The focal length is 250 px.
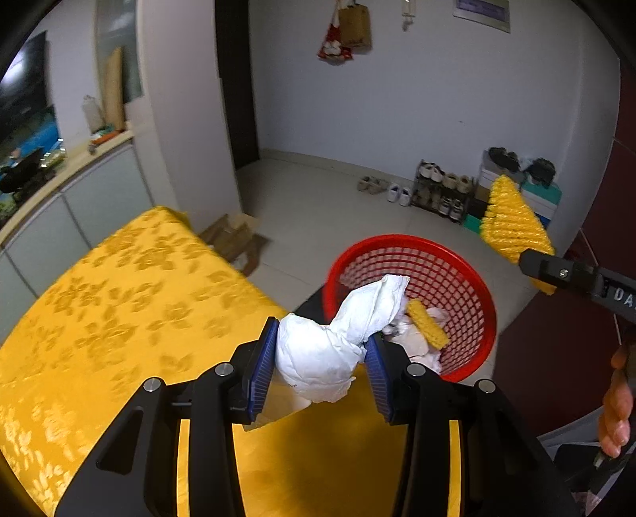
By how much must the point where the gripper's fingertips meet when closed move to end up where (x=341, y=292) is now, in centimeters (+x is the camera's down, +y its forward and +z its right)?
(-0.3, 14.8, 2.7)

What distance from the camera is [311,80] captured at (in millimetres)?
1547

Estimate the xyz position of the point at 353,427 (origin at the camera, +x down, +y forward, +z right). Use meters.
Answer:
(0.124, 0.156, 0.028)

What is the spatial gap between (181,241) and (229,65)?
6.739 ft

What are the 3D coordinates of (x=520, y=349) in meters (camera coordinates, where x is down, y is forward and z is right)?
(0.307, 0.617, 0.735)

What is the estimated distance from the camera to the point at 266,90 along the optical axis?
1769 millimetres

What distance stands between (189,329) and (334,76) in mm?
1943

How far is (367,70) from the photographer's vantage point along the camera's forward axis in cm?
130.8

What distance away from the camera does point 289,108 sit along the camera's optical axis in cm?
181.8

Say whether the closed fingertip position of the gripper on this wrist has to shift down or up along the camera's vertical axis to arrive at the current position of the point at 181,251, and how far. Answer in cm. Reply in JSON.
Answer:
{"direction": "up", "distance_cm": 5.3}

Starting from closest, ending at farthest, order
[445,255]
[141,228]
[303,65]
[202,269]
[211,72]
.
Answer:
[202,269] → [445,255] → [141,228] → [211,72] → [303,65]

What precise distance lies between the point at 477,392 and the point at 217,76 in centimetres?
110.1

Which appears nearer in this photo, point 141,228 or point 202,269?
point 202,269

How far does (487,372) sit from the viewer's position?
0.768m

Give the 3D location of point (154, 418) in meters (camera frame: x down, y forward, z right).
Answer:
(0.044, 0.047, -0.046)

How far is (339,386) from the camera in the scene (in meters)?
0.101

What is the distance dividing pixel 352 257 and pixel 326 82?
184.6cm

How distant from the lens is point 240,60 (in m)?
1.486

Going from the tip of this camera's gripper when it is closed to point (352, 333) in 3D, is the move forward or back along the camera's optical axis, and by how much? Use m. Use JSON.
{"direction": "back", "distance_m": 0.029}

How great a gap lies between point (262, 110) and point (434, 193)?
5.528ft

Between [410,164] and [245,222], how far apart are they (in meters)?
1.319

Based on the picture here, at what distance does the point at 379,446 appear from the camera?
0.470ft

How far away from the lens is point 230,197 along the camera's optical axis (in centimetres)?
108.1

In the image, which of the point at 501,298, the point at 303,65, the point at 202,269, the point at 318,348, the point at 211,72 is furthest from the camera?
the point at 303,65

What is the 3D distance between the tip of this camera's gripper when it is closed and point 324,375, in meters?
0.036

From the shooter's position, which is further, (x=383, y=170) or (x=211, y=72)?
(x=383, y=170)

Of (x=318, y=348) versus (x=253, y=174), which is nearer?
(x=318, y=348)
